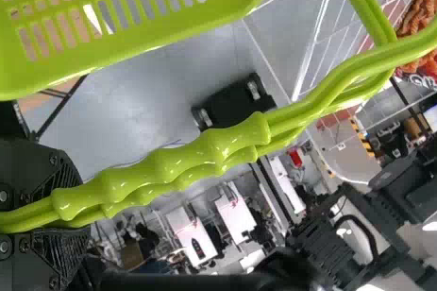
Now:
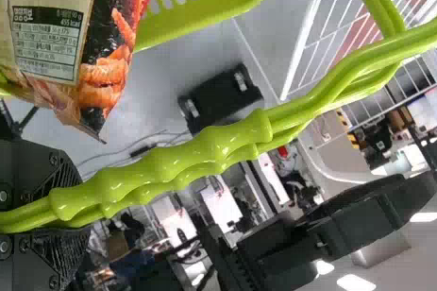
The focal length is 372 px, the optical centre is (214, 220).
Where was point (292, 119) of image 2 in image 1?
moved
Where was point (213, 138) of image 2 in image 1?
moved
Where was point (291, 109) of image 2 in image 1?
moved
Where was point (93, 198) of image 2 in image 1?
moved
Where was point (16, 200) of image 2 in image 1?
on the gripper
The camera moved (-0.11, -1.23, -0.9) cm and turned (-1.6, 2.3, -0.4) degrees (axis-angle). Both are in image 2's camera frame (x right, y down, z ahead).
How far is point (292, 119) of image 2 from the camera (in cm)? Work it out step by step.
Same point in image 1: it moved, so can't triangulate
Depth: about 15.1 cm
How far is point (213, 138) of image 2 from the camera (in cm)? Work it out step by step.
Same point in image 1: it moved, so can't triangulate
Depth: about 14.4 cm
